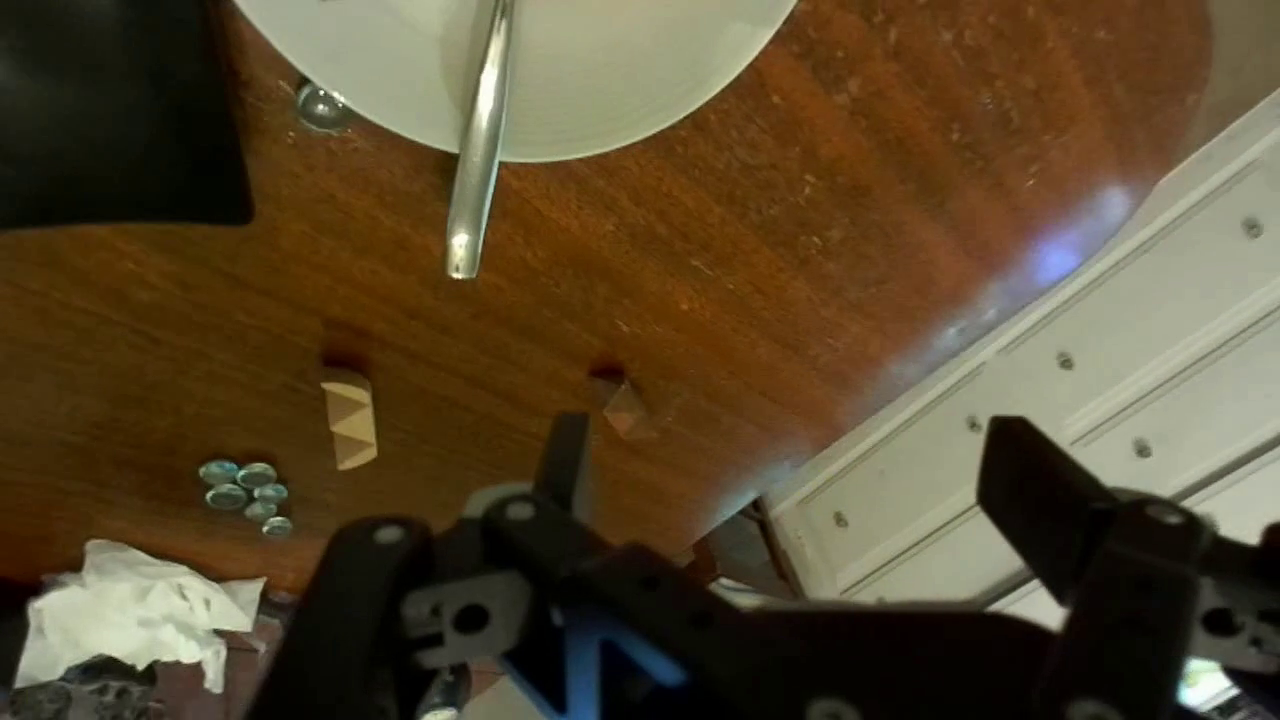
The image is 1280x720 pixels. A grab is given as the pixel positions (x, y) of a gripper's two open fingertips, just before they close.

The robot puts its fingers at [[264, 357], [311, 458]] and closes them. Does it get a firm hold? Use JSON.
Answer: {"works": false, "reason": "misses"}

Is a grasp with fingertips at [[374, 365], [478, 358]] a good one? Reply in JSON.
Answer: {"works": false, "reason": "finger_hits_object"}

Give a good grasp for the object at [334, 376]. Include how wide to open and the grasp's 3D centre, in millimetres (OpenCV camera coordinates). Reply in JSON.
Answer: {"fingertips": [[309, 406], [392, 399]], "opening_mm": 44, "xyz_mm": [-169, 23, 420]}

